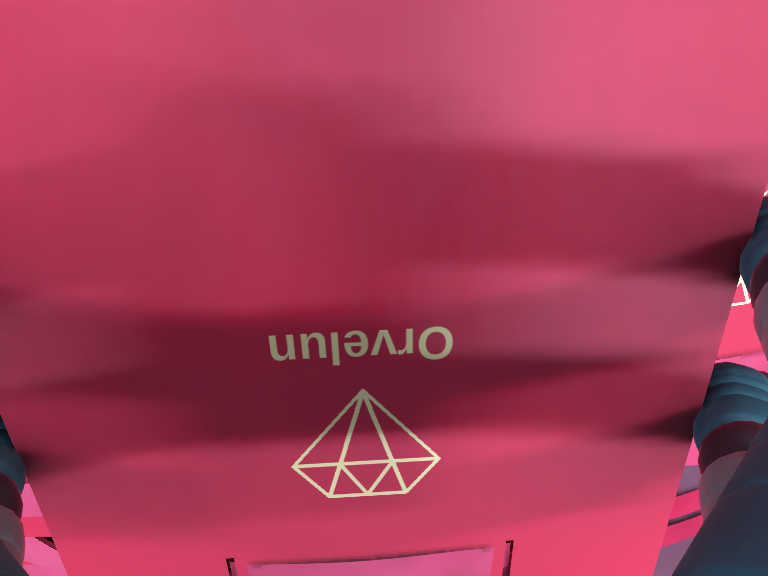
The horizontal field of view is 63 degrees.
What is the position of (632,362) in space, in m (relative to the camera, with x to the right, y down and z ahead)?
(0.046, 0.014, 0.117)

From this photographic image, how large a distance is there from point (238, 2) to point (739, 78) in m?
0.073

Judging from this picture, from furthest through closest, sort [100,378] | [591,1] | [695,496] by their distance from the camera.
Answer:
[695,496], [100,378], [591,1]

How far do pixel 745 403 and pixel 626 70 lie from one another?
2.70 inches

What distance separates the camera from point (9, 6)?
0.270ft

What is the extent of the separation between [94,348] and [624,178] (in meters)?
0.093

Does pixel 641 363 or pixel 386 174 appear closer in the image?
pixel 386 174

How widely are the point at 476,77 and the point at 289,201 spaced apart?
0.034 metres

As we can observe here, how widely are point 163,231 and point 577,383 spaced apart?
7.9cm

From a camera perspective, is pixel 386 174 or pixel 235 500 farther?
pixel 235 500

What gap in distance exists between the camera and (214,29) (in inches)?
3.35

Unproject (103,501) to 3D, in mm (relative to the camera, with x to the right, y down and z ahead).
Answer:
(-57, 43, 127)

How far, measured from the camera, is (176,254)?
10.1 centimetres

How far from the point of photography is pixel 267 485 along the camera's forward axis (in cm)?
12.8

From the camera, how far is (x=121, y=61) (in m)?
0.087

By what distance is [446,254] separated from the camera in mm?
104

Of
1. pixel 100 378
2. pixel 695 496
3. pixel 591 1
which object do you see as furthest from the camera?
pixel 695 496

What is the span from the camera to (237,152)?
0.094 metres

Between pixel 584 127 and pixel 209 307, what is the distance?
0.067 metres

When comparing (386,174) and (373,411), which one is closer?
(386,174)

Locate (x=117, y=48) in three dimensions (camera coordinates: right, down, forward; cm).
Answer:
(-3.6, -3.3, 8.6)

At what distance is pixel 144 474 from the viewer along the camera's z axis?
0.124 metres

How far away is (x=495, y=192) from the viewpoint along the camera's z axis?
0.325 ft
